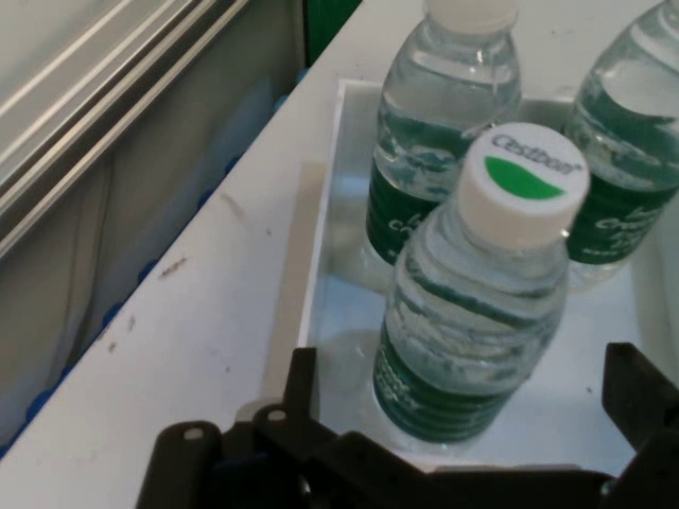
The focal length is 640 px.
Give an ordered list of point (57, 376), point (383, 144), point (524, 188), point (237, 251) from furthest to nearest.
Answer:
point (57, 376), point (237, 251), point (383, 144), point (524, 188)

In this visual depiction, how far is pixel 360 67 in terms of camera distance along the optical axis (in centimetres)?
47.4

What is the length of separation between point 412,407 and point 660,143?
148 millimetres

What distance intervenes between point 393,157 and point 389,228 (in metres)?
0.045

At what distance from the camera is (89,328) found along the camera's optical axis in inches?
28.95

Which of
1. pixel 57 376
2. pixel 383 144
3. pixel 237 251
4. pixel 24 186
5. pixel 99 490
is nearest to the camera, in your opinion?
pixel 383 144

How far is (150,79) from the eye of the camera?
511mm

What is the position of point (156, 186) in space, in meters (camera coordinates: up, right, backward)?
(0.076, -0.206, -0.722)

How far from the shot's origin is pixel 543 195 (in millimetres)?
167

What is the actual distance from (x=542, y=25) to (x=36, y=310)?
1.735 feet

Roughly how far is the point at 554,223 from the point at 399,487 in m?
0.097

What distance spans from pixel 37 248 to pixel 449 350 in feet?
1.638

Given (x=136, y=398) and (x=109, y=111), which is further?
(x=109, y=111)

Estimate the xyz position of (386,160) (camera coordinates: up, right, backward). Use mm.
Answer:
(41, 20, -282)

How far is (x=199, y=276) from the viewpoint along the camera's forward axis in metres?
0.373

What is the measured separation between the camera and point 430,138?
0.852 ft

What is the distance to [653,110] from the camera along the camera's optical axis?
257 millimetres

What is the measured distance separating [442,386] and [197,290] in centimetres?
18.4

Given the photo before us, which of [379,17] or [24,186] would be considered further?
[379,17]

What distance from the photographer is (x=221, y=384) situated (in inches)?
13.27

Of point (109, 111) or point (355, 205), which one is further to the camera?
point (109, 111)

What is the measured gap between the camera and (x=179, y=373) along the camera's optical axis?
13.39 inches

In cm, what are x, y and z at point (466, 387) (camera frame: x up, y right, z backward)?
(-4.7, 4.4, -22.7)
